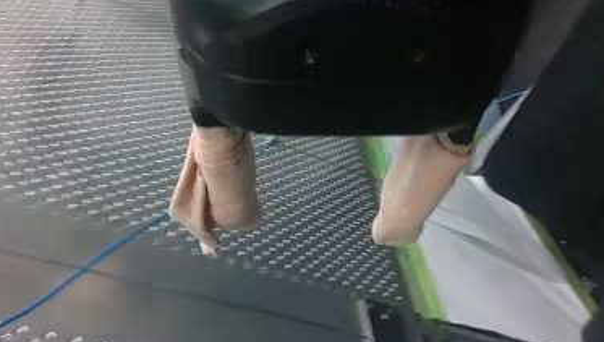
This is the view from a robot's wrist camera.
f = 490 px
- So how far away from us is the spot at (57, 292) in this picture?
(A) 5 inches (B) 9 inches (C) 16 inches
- (C) 16 inches
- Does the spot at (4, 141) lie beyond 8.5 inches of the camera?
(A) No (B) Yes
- (B) Yes
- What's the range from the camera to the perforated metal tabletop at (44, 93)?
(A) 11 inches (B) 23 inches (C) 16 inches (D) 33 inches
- (B) 23 inches
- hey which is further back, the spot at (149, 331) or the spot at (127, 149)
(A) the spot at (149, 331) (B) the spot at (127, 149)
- (B) the spot at (127, 149)
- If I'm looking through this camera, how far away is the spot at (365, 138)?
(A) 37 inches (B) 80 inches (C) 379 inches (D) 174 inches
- (A) 37 inches
